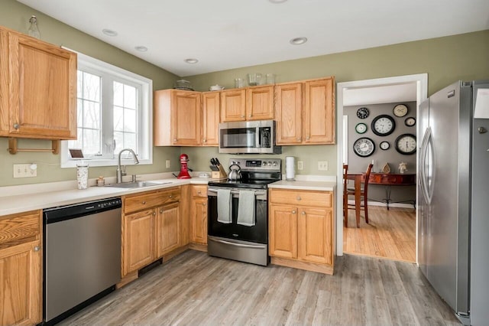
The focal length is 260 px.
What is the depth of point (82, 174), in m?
2.521
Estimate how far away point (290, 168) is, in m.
3.344
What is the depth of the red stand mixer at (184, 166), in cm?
378.1
